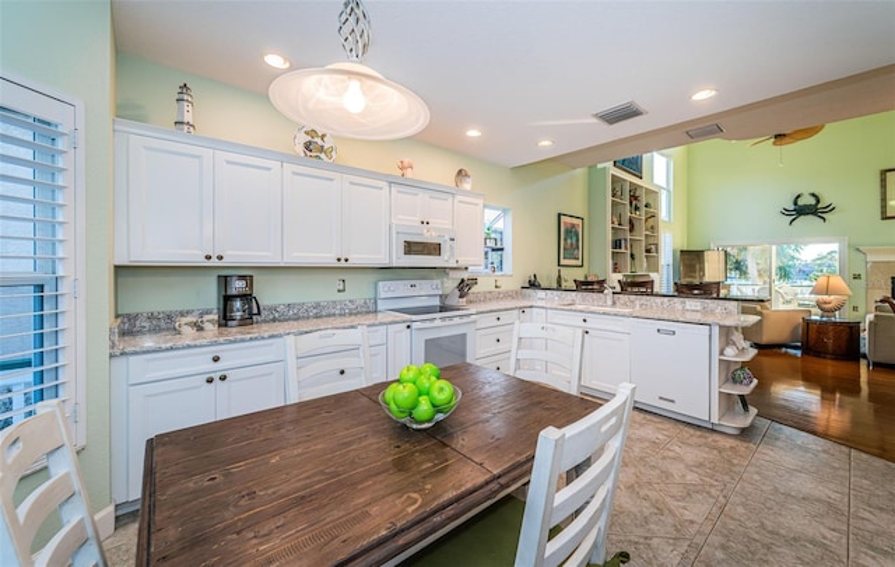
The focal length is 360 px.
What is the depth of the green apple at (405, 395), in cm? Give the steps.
Opposite edges: (406, 382), (406, 411)
Actual size ≈ 9.3 cm
Size in pixels = 411 - 382 = 29 px
Depth = focal length · actual size / size in pixels = 360 · 9.3 / 29 = 115.4 cm
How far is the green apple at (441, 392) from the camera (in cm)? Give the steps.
Opposite edges: (441, 379), (441, 407)
Actual size ≈ 9.2 cm
Size in pixels = 407 - 379 = 28 px
Depth = focal length · actual size / size in pixels = 360 · 9.2 / 28 = 118.3 cm
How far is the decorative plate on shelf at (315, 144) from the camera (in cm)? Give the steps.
Opposite edges: (293, 140), (336, 149)
Actual size ≈ 34.7 cm
Size in pixels = √((336 - 293)² + (149 - 140)²) = 44 px
Depth = focal length · actual size / size in pixels = 360 · 34.7 / 44 = 283.9 cm
